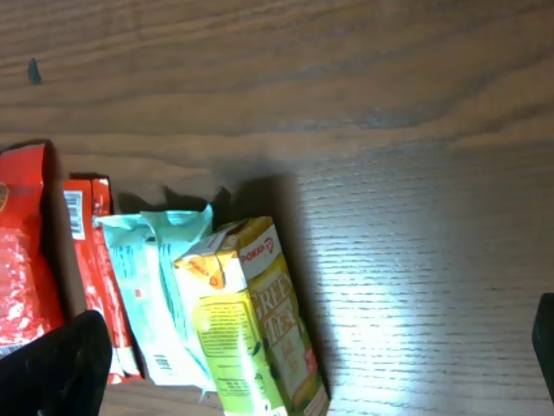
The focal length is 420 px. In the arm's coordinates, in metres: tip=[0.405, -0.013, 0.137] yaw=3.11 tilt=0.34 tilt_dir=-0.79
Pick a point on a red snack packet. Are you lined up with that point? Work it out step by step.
Red snack packet: at (86, 193)
Where the gripper would land: (378, 197)
Offset right in the image: about -0.192 m
Offset up in the image: about -0.008 m
Image right, in the arm's axes = (cos(yaw), sin(yaw)) = (cos(3.11), sin(3.11)) = (-1.000, 0.032)
Image up, in the arm's axes = (-sin(yaw), cos(yaw)) = (-0.032, -1.000)
Move = offset right * image right + offset up * image up = -0.192 * (-1.000, 0.032) + (-0.008) * (-0.032, -1.000) = (0.192, 0.002) m
Goal = tip + move = (0.405, -0.013) + (0.192, 0.002) = (0.597, -0.011) m
Distance to move = sqrt(0.192^2 + 0.002^2) = 0.192 m
Lined up (within 0.02 m)? 0.192 >= 0.02, so no
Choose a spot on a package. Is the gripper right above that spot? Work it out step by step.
Package: at (231, 270)
Where the gripper would land: (378, 197)
Offset right in the image: about -0.065 m
Offset up in the image: about -0.029 m
Image right, in the arm's axes = (cos(yaw), sin(yaw)) = (cos(3.11), sin(3.11)) = (-1.000, 0.032)
Image up, in the arm's axes = (-sin(yaw), cos(yaw)) = (-0.032, -1.000)
Move = offset right * image right + offset up * image up = -0.065 * (-1.000, 0.032) + (-0.029) * (-0.032, -1.000) = (0.066, 0.027) m
Goal = tip + move = (0.405, -0.013) + (0.066, 0.027) = (0.471, 0.014) m
Distance to move = sqrt(0.066^2 + 0.027^2) = 0.071 m
Lined up (within 0.02 m)? 0.071 >= 0.02, so no
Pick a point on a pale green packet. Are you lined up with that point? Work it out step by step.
Pale green packet: at (150, 237)
Where the gripper would land: (378, 197)
Offset right in the image: about -0.132 m
Offset up in the image: about -0.028 m
Image right, in the arm's axes = (cos(yaw), sin(yaw)) = (cos(3.11), sin(3.11)) = (-1.000, 0.032)
Image up, in the arm's axes = (-sin(yaw), cos(yaw)) = (-0.032, -1.000)
Move = offset right * image right + offset up * image up = -0.132 * (-1.000, 0.032) + (-0.028) * (-0.032, -1.000) = (0.133, 0.024) m
Goal = tip + move = (0.405, -0.013) + (0.133, 0.024) = (0.538, 0.011) m
Distance to move = sqrt(0.133^2 + 0.024^2) = 0.135 m
Lined up (within 0.02 m)? 0.135 >= 0.02, so no
